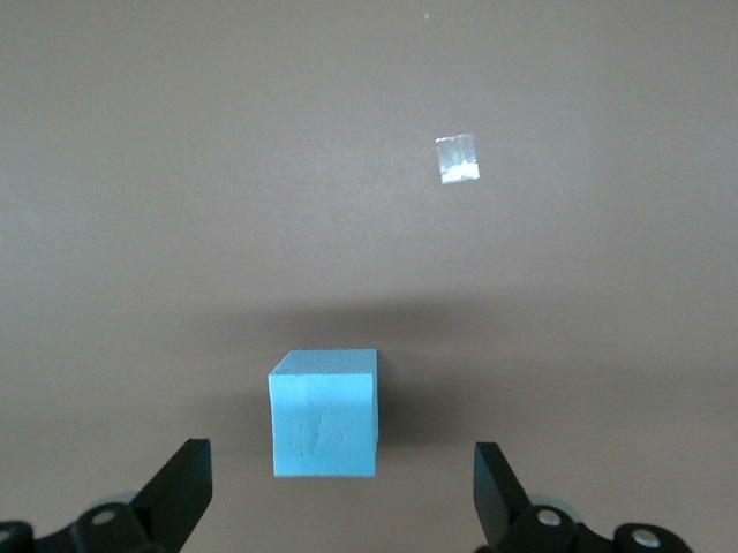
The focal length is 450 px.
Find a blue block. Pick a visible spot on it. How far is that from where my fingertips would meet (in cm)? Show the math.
Where the fingertips would meet: pixel (344, 450), depth ≈ 16.4 cm
Blue block: pixel (321, 388), depth ≈ 25.0 cm
Ahead = object depth − fingertip depth = 25.0 − 16.4 = 8.6 cm
Right of the fingertips ≈ -1.8 cm
Down from the fingertips ≈ -0.2 cm
Total distance = √(ahead² + right² + down²) = √(8.6² + (-1.8)² + (-0.2)²) = 8.8 cm
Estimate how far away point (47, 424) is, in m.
0.32
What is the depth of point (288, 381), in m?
0.25
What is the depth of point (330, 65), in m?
0.29
